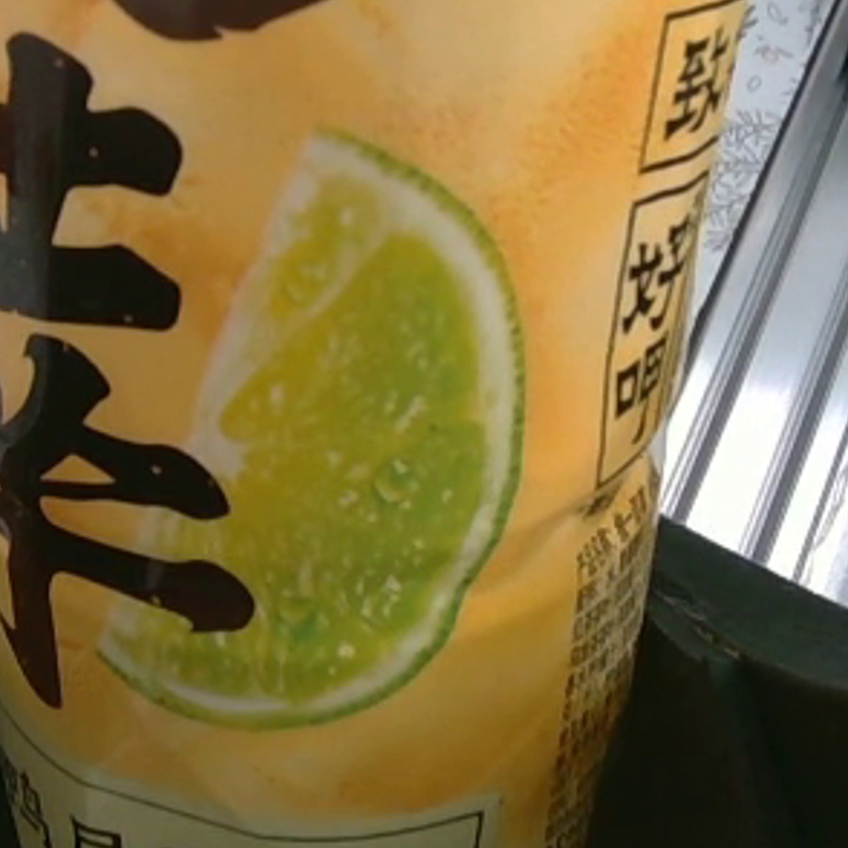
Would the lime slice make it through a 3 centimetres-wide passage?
Yes

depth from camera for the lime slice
6.3 centimetres

